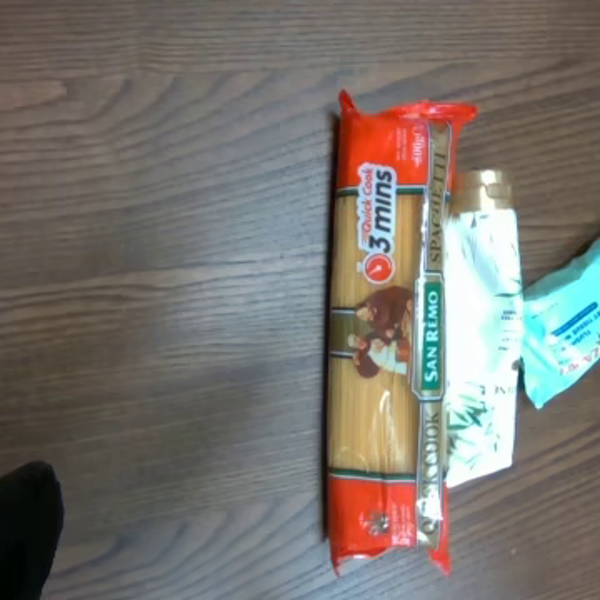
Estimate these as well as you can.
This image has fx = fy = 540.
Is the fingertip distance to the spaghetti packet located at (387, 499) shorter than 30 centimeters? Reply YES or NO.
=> YES
